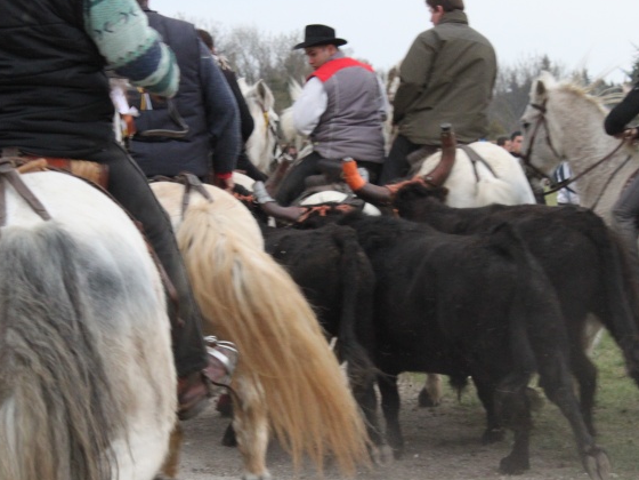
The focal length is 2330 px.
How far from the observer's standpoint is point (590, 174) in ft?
65.4

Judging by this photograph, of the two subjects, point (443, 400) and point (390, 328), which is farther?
point (443, 400)

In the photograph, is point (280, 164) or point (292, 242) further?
point (280, 164)

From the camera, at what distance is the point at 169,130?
1225 cm

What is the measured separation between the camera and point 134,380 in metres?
6.44

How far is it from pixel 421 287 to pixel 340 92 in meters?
3.98

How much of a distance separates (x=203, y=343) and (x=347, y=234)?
282 inches

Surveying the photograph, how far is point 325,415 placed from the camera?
31.6ft

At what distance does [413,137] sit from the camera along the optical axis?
19626 mm

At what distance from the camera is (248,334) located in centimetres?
957

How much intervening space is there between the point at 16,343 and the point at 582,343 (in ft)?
30.9

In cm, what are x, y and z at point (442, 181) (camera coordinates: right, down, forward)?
(95, -46, 1809)

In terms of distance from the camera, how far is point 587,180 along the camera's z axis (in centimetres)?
2001

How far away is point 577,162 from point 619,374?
6.71 ft

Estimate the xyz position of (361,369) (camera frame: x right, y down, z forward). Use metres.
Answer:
(0.26, 0.81, 14.62)

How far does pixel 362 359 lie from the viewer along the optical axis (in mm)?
14726

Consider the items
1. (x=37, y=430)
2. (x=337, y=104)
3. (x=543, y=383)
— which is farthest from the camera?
(x=337, y=104)

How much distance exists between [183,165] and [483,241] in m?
2.61

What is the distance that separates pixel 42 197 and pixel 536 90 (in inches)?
570

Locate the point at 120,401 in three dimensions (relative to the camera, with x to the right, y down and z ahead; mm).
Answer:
(-541, 439, 6338)

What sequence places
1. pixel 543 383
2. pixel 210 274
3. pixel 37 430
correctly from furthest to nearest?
pixel 543 383 > pixel 210 274 > pixel 37 430

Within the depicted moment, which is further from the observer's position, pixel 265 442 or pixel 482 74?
pixel 482 74

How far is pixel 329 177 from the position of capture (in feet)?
61.2
